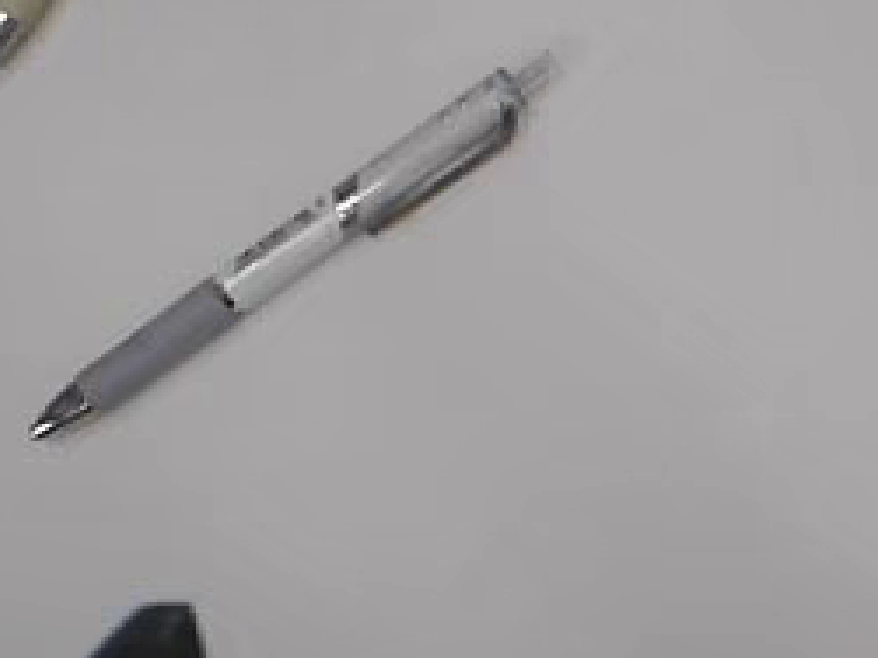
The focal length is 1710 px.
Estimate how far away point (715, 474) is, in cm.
38.8
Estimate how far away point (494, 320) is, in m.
0.40
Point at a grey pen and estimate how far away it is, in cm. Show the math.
Pixel: (484, 117)
Endpoints: (40, 439), (553, 69)
Size in pixels = √((553 - 40)² + (439 - 69)²) = 633 px
Physical size ≈ 14.8 cm
Distance = focal length · physical size / size in pixels = 1710 · 14.8 / 633 = 40.0 cm
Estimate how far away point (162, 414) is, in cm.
40.2
